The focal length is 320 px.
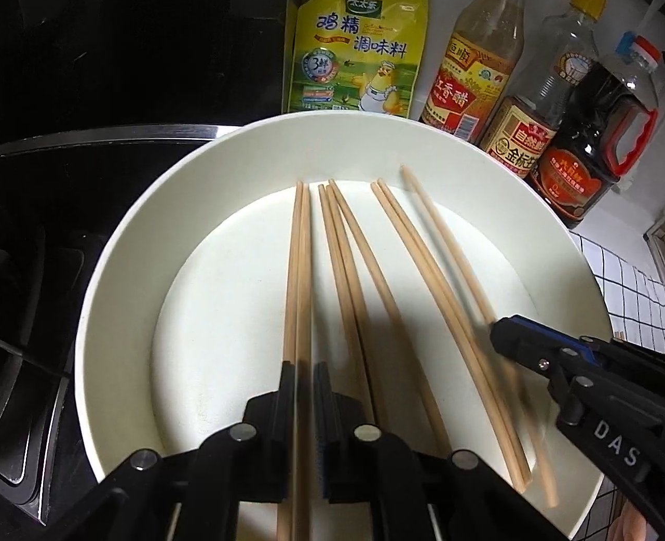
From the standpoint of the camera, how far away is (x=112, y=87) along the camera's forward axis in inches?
8.93

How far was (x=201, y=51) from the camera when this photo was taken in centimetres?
20.9

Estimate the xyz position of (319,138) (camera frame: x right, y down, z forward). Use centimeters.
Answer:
(-0.8, -8.8, 20.0)

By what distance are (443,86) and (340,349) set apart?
0.812 ft

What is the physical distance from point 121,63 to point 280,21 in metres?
0.159

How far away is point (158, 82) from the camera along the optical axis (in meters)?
0.232

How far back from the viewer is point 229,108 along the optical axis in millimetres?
262

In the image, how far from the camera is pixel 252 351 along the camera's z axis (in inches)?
6.35

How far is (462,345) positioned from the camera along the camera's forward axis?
0.590ft

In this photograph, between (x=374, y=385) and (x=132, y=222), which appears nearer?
(x=132, y=222)

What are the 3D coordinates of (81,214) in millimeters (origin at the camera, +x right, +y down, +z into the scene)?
(-223, -55, 217)

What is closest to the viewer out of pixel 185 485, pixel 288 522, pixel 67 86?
pixel 185 485

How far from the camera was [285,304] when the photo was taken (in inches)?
7.00

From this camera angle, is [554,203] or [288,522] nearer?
[288,522]

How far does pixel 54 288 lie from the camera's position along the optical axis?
0.567 feet

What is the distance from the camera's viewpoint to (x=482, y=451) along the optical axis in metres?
0.149

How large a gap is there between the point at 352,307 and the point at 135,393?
0.415 feet

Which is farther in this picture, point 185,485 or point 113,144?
point 113,144

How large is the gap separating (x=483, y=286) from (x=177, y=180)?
0.677 ft

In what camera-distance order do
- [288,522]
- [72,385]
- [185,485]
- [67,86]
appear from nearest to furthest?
[185,485]
[288,522]
[72,385]
[67,86]

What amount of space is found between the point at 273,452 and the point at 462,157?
21.5cm

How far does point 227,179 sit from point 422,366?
160 mm

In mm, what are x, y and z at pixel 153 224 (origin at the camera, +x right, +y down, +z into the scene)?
(-90, -25, 143)
